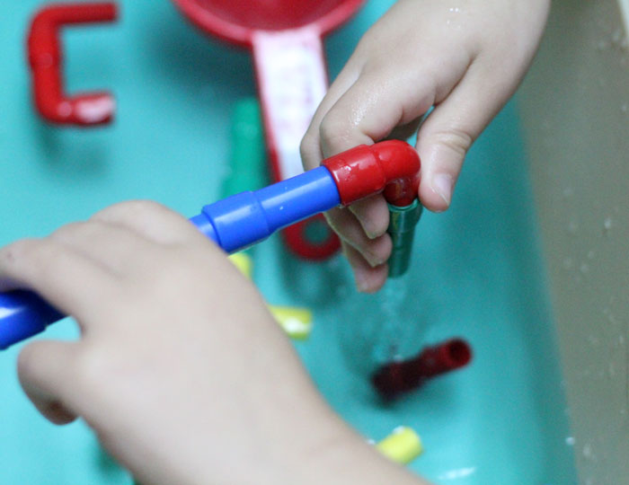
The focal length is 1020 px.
Depth estimate for the red plastic connector seen at (x=420, y=368), please.
48.9 cm
How much is the distance from the red plastic handle seen at (x=305, y=242) to the green plastic pipe piece seen at (x=245, y=150)?
5.9 cm
What's the distance from my viewpoint to the green plastic pipe piece seen at (x=245, y=150)?
53.4 cm
Is the spot at pixel (x=425, y=400) less than 65 cm away from where the picture was taken? Write 1 for yes and 0 for no.
1
Which sits in front relative to the camera, the spot at pixel (x=376, y=41) or the red plastic handle seen at (x=305, y=242)?
the spot at pixel (x=376, y=41)
how far away is the spot at pixel (x=527, y=99) from the red plastic connector seen at (x=420, y=368)
15.3 cm
Depth estimate for the spot at pixel (x=12, y=30), please.
57.0 cm
